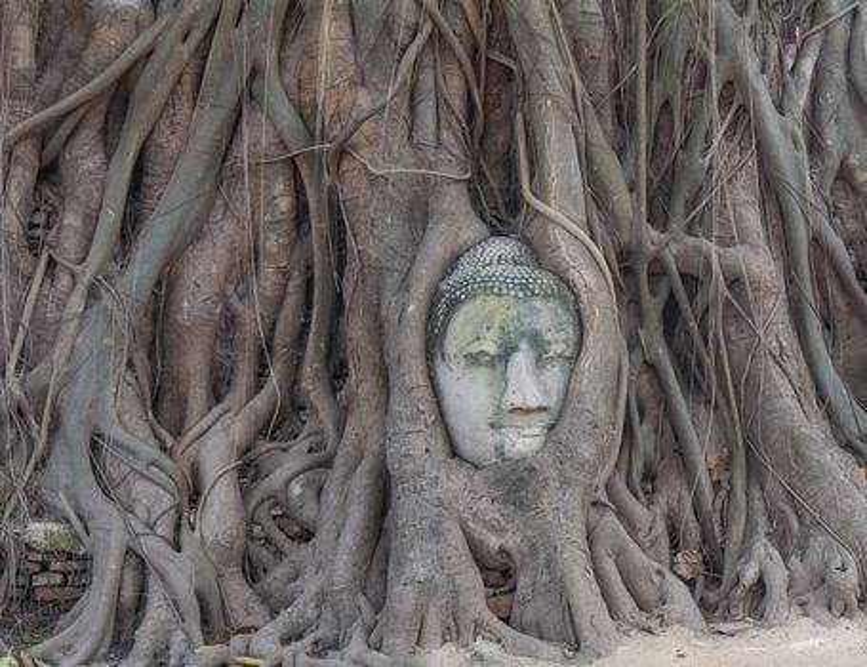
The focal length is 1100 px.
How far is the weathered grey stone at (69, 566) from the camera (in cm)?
393.9
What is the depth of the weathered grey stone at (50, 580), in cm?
393.4
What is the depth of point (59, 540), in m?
3.900
